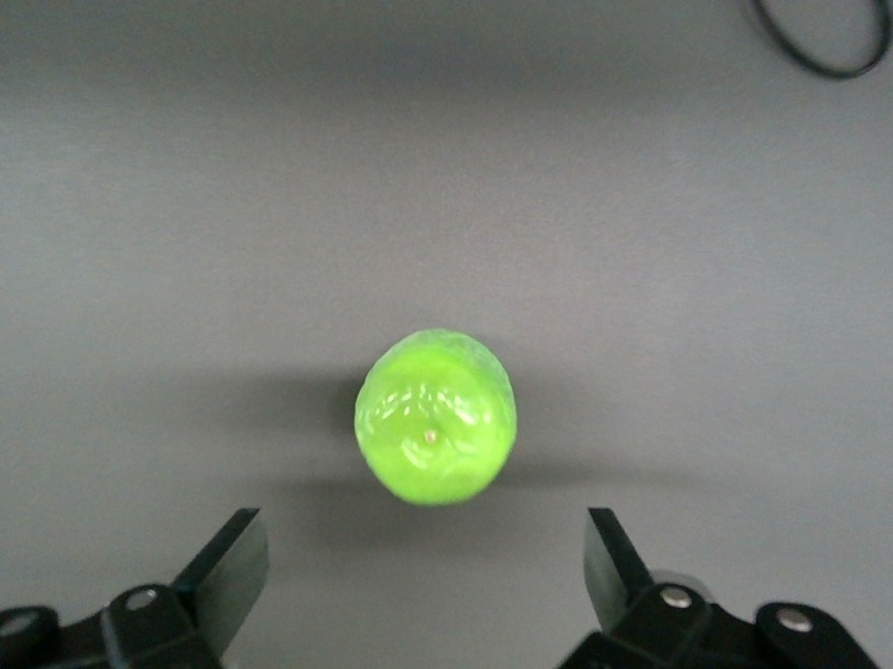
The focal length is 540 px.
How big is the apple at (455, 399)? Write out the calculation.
True span ~ 7.2 cm
Endpoints: (378, 477), (497, 358)
Span in the image = sqrt((497 - 378)**2 + (477 - 358)**2) = 168 px
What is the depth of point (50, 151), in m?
0.27
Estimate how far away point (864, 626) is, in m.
0.28
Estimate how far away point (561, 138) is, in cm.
26.1
